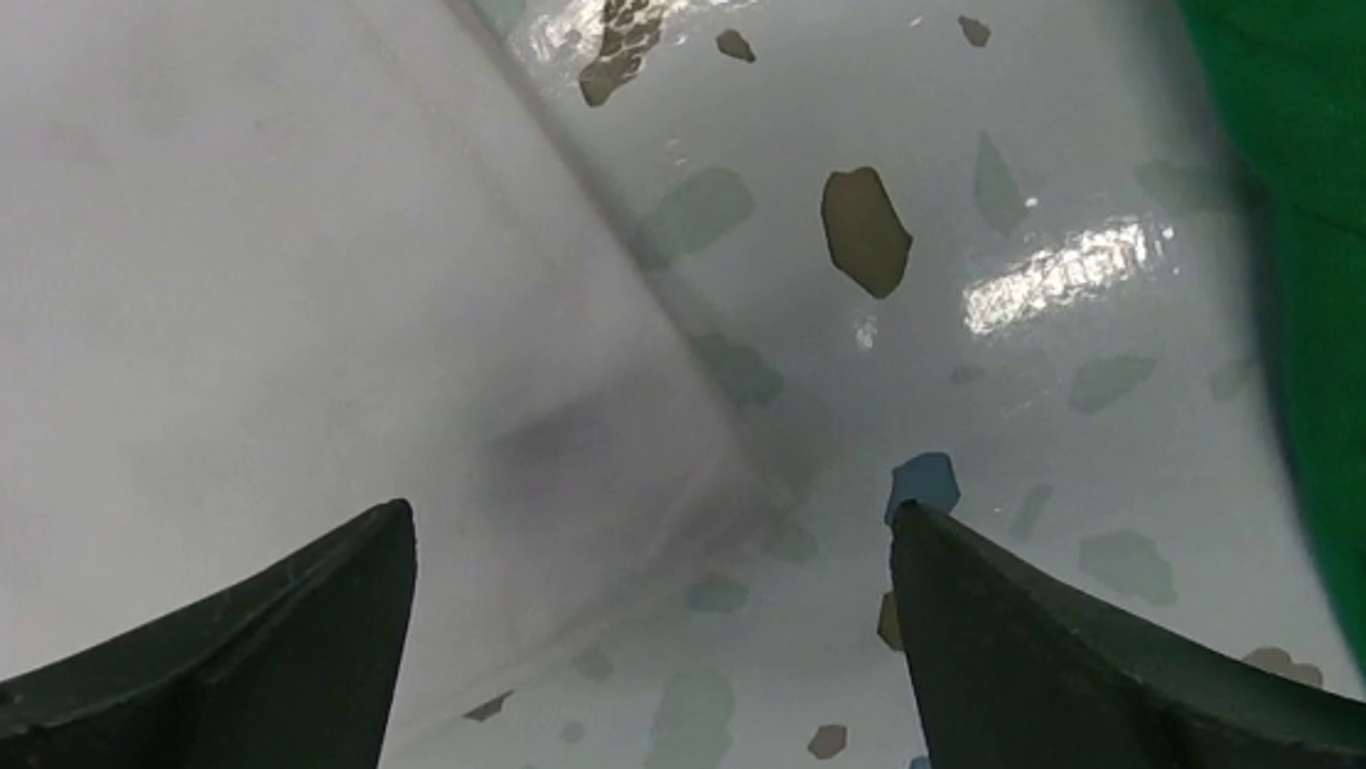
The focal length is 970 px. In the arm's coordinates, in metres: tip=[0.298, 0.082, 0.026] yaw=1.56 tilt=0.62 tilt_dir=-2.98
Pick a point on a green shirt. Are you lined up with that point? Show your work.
Green shirt: at (1305, 128)
Spot straight below the gripper: (665, 489)
Offset right in the image ≈ 0.082 m
Offset up in the image ≈ 0.060 m
Image right, in the arm's axes = (cos(yaw), sin(yaw)) = (cos(1.56), sin(1.56)) = (0.011, 1.000)
Image up, in the arm's axes = (-sin(yaw), cos(yaw)) = (-1.000, 0.011)
Move = offset right × image right + offset up × image up = 0.082 × (0.011, 1.000) + 0.060 × (-1.000, 0.011) = (-0.059, 0.083) m
New position = tip + move = (0.298, 0.082) + (-0.059, 0.083) = (0.239, 0.165) m
Length of the move = √((-0.059)² + 0.083²) = 0.102 m
Lined up (within 0.02 m)? 0.102 ≥ 0.02, so no
